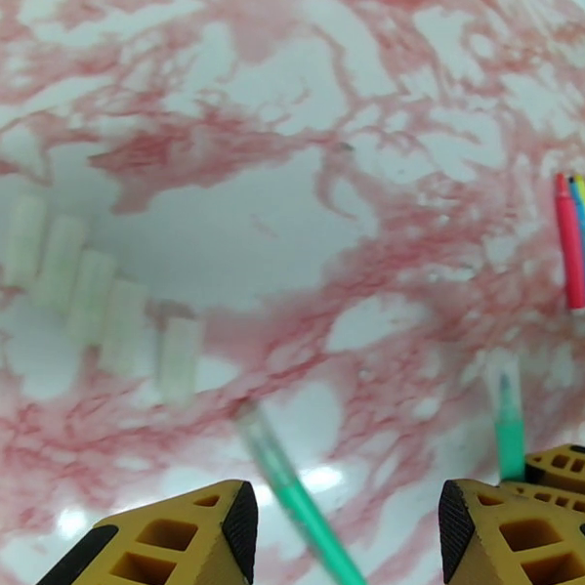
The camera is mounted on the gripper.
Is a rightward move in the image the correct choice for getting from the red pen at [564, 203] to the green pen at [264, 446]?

no

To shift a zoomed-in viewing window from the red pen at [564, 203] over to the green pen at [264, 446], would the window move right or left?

left

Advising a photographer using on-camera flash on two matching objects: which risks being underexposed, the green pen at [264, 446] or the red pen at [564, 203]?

the red pen

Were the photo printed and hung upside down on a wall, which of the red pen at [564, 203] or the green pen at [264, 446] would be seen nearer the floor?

the red pen

